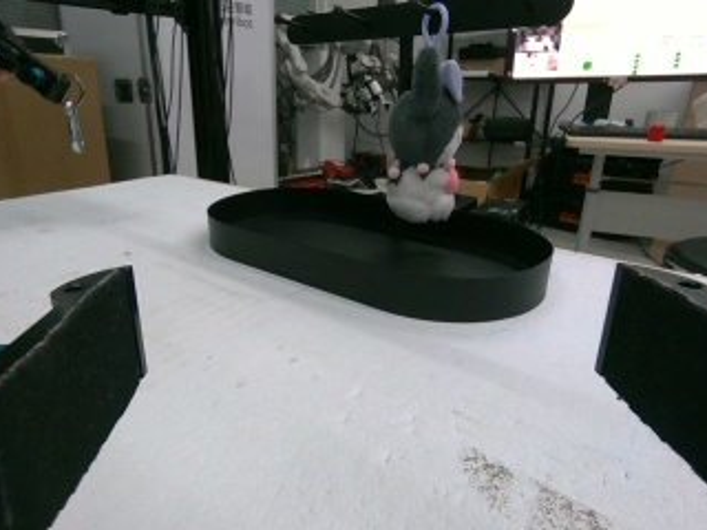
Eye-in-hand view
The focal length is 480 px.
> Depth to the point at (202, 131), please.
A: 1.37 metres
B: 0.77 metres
A
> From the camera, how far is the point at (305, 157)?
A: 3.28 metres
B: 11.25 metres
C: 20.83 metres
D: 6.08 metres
A
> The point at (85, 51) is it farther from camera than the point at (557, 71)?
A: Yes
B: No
A
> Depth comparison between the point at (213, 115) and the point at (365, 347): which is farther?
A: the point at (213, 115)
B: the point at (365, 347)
A
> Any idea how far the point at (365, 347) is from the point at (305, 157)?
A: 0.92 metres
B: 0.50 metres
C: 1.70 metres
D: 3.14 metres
D
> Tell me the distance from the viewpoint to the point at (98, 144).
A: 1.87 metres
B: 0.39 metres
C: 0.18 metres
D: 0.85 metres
A
